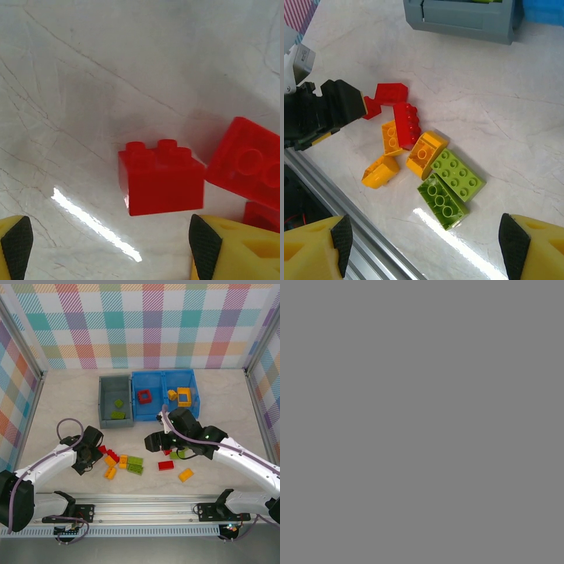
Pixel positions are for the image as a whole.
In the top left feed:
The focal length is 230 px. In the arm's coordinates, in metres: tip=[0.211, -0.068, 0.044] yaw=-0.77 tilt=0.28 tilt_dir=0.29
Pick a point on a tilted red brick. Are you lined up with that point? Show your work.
Tilted red brick: pixel (255, 163)
Going straight down, the gripper lands at: (102, 194)
Error right in the picture ≈ 0.066 m
Error up in the picture ≈ 0.021 m
Picture right, in the arm's axes = (cos(yaw), sin(yaw)) = (cos(-0.77), sin(-0.77)) = (0.718, -0.696)
Picture up, in the arm's axes = (-sin(yaw), cos(yaw)) = (0.696, 0.718)
Move = error right · picture right + error up · picture up = 0.066 · (0.718, -0.696) + 0.021 · (0.696, 0.718) = (0.062, -0.031) m
Goal = tip + move = (0.211, -0.068) + (0.062, -0.031) = (0.273, -0.099) m
Distance to move = √(0.062² + (-0.031)²) = 0.069 m
Lined up (within 0.02 m)? 0.069 ≥ 0.02, so no
